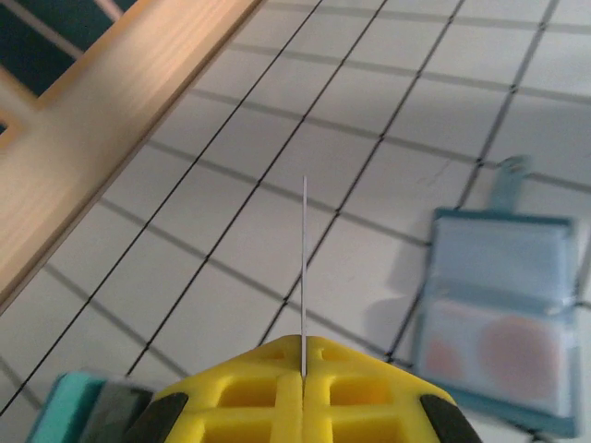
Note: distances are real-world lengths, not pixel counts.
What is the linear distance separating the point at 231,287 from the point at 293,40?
0.369 m

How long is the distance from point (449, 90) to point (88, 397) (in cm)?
44.0

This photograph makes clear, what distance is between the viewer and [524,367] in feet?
0.809

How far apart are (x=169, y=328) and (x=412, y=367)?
22.1 cm

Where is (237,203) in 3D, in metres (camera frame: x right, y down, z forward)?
(-0.061, -0.022, 0.400)

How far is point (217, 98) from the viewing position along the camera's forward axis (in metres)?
0.501

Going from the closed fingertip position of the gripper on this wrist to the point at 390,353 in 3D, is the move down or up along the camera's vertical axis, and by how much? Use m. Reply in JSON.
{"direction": "down", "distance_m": 0.067}

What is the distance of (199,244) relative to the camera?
0.387 metres

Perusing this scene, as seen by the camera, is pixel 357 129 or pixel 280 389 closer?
pixel 280 389

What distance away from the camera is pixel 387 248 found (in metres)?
0.326

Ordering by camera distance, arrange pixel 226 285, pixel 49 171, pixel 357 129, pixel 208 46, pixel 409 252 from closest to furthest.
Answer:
pixel 409 252
pixel 226 285
pixel 357 129
pixel 49 171
pixel 208 46

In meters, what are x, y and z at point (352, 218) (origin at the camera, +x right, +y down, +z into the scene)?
(0.056, -0.005, 0.351)

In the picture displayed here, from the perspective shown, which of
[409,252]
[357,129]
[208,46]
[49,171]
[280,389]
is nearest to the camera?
[280,389]

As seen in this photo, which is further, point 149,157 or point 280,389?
point 149,157

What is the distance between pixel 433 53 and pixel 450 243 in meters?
0.251

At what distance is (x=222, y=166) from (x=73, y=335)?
0.789 ft

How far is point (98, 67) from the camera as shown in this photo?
0.452 m

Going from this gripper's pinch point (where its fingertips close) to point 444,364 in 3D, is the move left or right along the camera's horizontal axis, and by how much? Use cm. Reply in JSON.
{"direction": "right", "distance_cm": 10.8}

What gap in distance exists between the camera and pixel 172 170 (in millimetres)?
455

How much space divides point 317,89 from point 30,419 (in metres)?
0.463

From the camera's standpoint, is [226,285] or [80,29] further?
[80,29]

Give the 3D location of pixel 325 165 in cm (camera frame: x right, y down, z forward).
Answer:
(3.4, -6.2, 39.1)

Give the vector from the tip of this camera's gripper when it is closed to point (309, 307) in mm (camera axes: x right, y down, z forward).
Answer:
(13, 40, 226)

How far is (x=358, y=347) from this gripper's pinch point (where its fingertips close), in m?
0.215

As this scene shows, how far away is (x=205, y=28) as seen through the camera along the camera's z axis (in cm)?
55.9

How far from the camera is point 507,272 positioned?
0.279 m

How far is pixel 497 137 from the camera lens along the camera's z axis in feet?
1.148
